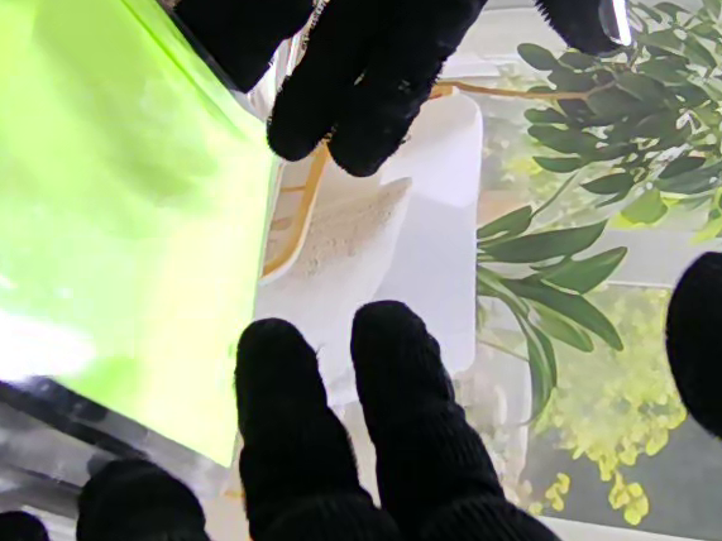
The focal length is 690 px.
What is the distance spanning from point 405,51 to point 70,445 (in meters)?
0.137

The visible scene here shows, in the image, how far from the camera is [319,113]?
215 millimetres

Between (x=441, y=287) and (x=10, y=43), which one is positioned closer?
(x=10, y=43)

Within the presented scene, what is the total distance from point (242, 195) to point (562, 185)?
0.443 metres

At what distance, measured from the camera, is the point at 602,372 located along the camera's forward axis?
0.524 metres

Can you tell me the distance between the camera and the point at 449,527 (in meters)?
0.093

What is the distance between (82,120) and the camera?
5.85 inches

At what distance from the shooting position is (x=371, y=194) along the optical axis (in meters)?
0.597

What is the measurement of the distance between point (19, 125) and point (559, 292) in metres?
0.479

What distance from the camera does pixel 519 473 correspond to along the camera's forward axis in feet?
1.630

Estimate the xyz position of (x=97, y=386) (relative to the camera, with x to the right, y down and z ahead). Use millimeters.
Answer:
(-56, 24, 146)

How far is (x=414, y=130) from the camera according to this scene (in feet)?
2.038

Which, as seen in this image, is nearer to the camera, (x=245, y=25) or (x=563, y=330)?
(x=245, y=25)

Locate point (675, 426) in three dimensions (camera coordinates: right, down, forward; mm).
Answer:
(215, 106, 506)

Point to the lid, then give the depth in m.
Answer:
(30, 170), 0.133 m

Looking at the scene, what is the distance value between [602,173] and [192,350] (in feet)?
1.633

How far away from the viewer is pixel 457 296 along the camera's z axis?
554 mm

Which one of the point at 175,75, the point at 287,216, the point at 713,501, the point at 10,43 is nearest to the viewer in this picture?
the point at 10,43
